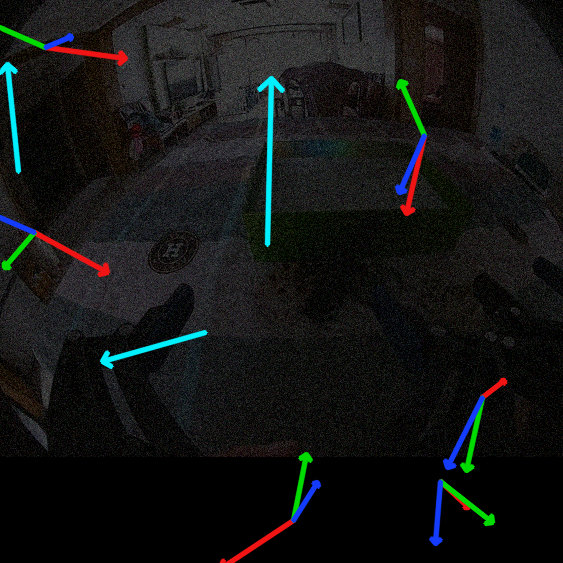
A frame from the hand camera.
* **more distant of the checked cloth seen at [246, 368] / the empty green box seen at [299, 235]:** The empty green box
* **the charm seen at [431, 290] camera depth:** 19.5 cm
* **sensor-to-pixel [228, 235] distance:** 29.3 cm
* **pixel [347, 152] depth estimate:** 36.2 cm
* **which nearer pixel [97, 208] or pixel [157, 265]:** Pixel [157, 265]
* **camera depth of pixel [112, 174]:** 263.5 cm
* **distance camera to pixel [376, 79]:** 222.1 cm
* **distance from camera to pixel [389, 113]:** 202.7 cm
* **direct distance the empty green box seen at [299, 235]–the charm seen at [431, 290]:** 16.8 cm
